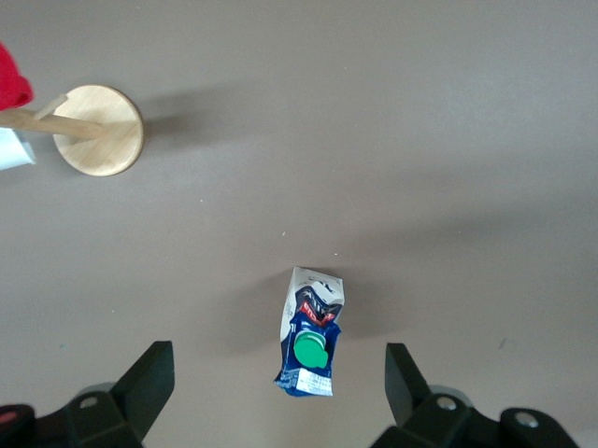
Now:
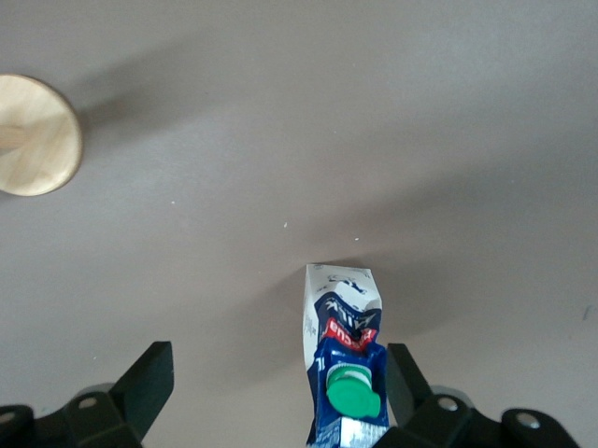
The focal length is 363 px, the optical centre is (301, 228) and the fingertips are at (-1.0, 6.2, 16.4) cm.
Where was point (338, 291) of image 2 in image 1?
[314, 287]
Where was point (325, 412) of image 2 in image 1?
[290, 360]
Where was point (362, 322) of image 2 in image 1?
[326, 310]
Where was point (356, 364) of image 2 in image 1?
[316, 332]
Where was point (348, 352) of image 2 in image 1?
[313, 324]
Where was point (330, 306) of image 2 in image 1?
[306, 294]
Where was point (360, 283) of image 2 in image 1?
[331, 285]
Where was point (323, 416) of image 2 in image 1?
[288, 363]
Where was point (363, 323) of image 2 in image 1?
[327, 311]
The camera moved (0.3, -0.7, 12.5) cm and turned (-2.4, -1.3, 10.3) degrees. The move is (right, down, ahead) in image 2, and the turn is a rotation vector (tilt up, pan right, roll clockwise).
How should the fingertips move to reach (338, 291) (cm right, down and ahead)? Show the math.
Match in image 1: (314, 287)
Lens distortion: small
With the camera's turn undone = (314, 287) rotated by (2.4, 1.3, -10.3) degrees = (331, 268)
Shift in y = 268 − 291 = -23 px
Pixels from centre = 268 − 228 = 40 px
Depth = (focal length × move down − pixels from centre × move ahead) ÷ shift = (363 × (-0.7) − 40 × 12.5) ÷ (-23) = (-254.1 − 500) ÷ (-23) = -754.1 ÷ (-23) = 32.8 cm
Right of the camera = (x − centre x) × depth ÷ focal length = (338 − 301) × 32.8 ÷ 363 = 3.3 cm
Down from the camera = (y − centre y) × depth ÷ focal length = (291 − 228) × 32.8 ÷ 363 = 5.7 cm
From the fingertips = (right, down, depth) − fingertips = (3.3, 5.7, 32.8) − (-1.0, 6.2, 16.4) = (4.3, -0.5, 16.4) cm
If I closed now, would that point be between the fingertips? no
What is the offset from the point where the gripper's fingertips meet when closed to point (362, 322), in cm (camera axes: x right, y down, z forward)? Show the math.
Match in image 1: (326, 310)
Lens distortion: small
With the camera's turn undone = (326, 310) rotated by (2.4, 1.3, -10.3) degrees = (347, 288)
Shift in y = 288 − 322 = -34 px
Pixels from centre = 288 − 228 = 60 px
Depth = (focal length × move down − pixels from centre × move ahead) ÷ shift = (363 × (-0.7) − 60 × 12.5) ÷ (-34) = (-254.1 − 750) ÷ (-34) = -1004.1 ÷ (-34) = 29.5 cm
Right of the camera = (x − centre x) × depth ÷ focal length = (362 − 301) × 29.5 ÷ 363 = 5.0 cm
Down from the camera = (y − centre y) × depth ÷ focal length = (322 − 228) × 29.5 ÷ 363 = 7.6 cm
From the fingertips = (right, down, depth) − fingertips = (5.0, 7.6, 29.5) − (-1.0, 6.2, 16.4) = (6.0, 1.4, 13.1) cm
If I closed now, would that point be between the fingertips? no
